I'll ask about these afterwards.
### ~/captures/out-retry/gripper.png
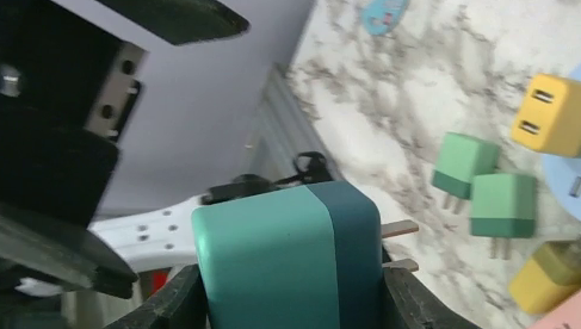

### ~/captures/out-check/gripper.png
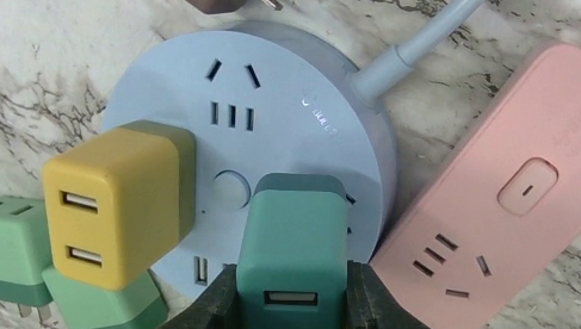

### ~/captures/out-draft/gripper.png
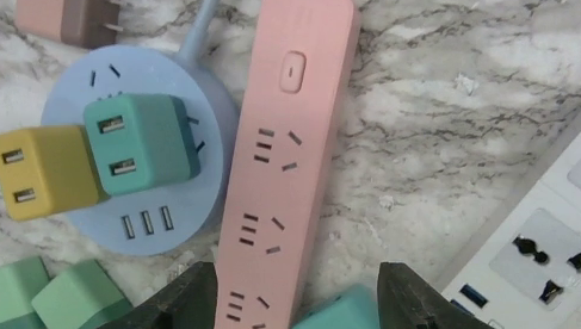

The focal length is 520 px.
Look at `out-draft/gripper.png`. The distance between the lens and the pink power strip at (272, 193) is twenty-five centimetres.
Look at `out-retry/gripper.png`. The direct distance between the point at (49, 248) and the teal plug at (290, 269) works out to seven centimetres.
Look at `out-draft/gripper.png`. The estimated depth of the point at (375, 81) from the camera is twenty-six centimetres.
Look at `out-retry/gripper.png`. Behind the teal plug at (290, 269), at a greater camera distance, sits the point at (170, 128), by sixty-six centimetres.
